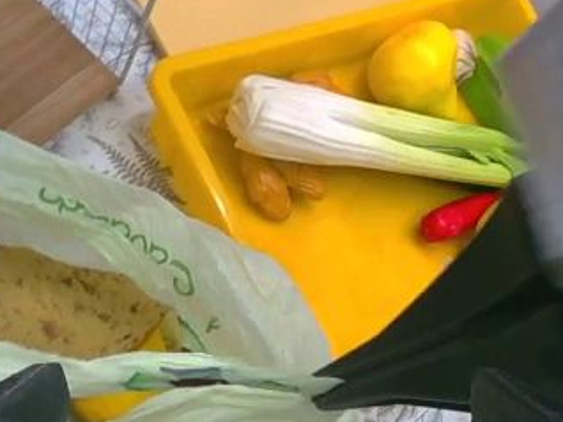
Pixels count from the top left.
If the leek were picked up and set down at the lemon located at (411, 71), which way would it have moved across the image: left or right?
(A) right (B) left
(A) right
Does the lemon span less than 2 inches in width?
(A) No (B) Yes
(A) No
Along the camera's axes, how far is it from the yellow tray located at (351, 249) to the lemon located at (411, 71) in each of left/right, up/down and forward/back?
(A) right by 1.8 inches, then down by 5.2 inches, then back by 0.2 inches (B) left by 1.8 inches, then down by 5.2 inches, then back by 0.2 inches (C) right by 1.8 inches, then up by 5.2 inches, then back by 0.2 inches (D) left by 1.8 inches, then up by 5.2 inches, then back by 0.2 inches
(C) right by 1.8 inches, then up by 5.2 inches, then back by 0.2 inches
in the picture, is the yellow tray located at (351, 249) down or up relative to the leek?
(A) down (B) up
(A) down
